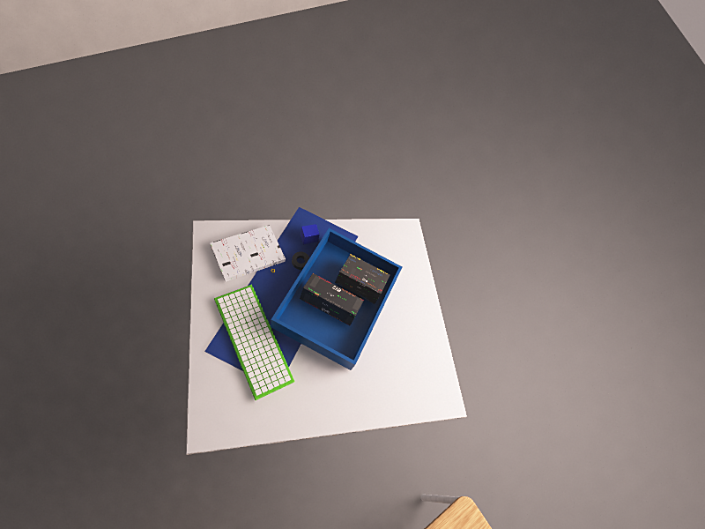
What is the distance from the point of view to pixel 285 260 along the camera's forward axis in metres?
1.499

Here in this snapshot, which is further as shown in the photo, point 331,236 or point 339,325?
point 331,236

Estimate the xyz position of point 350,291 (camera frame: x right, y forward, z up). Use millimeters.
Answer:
(-8, 1500, -96)

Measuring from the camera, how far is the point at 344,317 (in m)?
1.408

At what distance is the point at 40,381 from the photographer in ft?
6.203

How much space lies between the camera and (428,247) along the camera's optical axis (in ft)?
8.667

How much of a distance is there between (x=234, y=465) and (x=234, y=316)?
918mm

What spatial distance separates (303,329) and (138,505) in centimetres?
113.3

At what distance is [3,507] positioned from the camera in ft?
5.474

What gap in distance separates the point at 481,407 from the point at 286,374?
1354 mm

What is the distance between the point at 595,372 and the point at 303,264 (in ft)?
6.499

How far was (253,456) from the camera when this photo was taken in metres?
1.924

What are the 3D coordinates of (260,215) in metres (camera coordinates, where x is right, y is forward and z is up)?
(-0.548, 2.505, 0.291)

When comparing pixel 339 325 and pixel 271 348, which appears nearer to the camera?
pixel 271 348

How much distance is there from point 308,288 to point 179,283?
3.732ft

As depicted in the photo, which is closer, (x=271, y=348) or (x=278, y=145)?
(x=271, y=348)

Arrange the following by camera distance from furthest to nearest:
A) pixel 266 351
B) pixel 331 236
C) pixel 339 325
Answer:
pixel 331 236
pixel 339 325
pixel 266 351

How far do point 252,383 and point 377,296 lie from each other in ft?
1.613

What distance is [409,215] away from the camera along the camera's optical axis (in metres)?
2.725

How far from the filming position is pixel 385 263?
1.516 metres

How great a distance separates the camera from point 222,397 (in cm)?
126.4

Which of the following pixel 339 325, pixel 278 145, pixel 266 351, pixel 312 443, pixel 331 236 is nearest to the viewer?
pixel 266 351

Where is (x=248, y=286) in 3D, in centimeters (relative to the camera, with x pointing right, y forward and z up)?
(-35.0, 142.1, -7.6)
